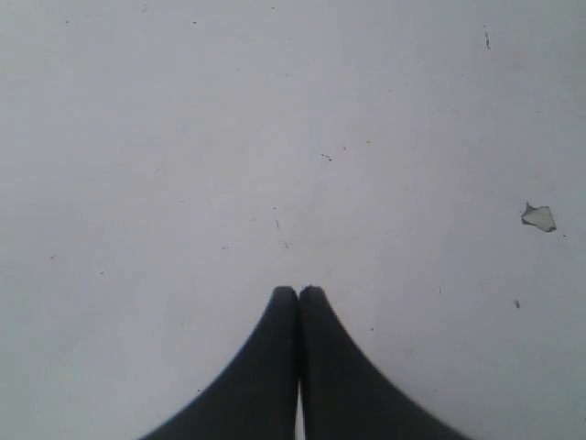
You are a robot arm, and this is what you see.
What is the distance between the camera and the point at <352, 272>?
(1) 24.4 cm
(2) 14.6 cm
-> 1
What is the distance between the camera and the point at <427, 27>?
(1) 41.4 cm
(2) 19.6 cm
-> 1
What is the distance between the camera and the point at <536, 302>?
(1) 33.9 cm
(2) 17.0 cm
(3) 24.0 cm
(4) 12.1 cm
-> 3
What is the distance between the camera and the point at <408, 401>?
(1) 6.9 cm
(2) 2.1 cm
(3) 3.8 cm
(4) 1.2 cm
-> 1
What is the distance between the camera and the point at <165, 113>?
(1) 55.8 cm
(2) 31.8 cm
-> 2
